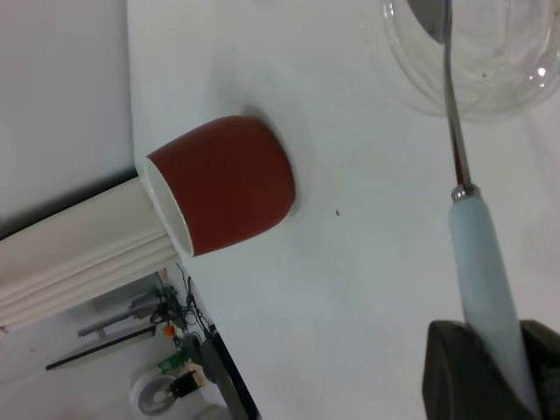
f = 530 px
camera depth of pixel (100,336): 1.95 meters
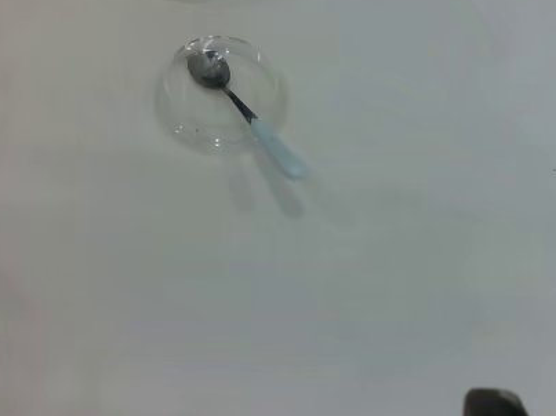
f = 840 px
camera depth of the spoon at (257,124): 0.56 meters
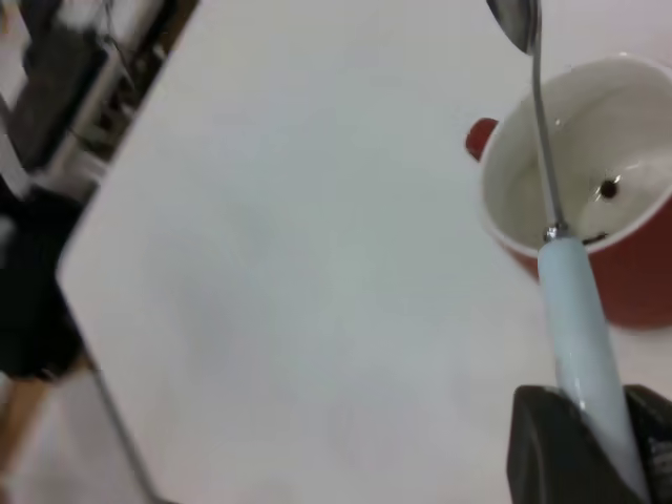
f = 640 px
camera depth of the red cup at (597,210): 0.27 meters
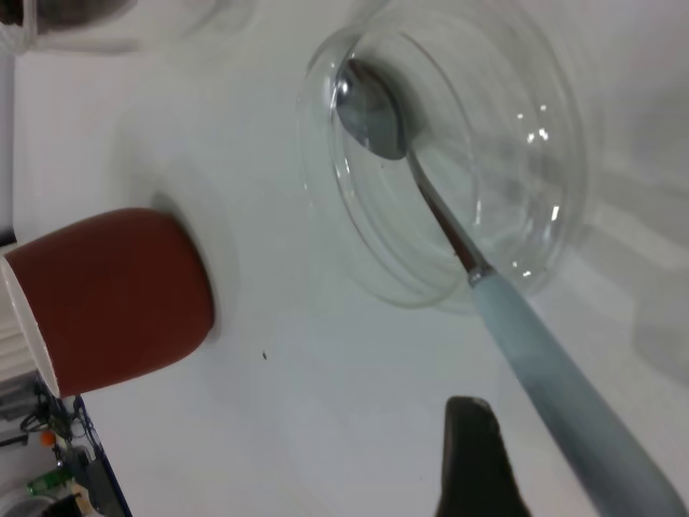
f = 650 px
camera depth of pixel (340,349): 0.27 meters
